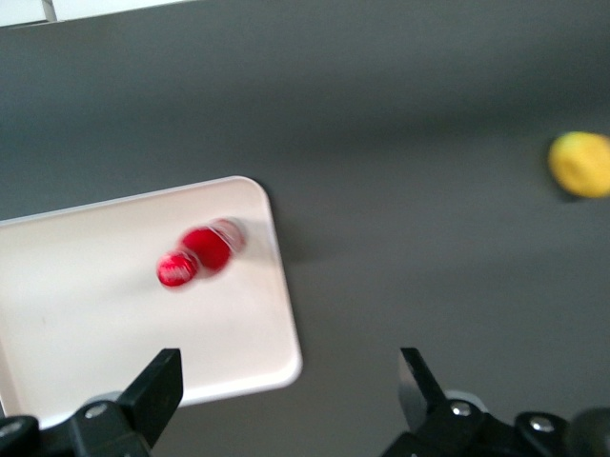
Point to the tray. Don't guess: give "n/a" if it isn't shown.
Answer: <95, 324>
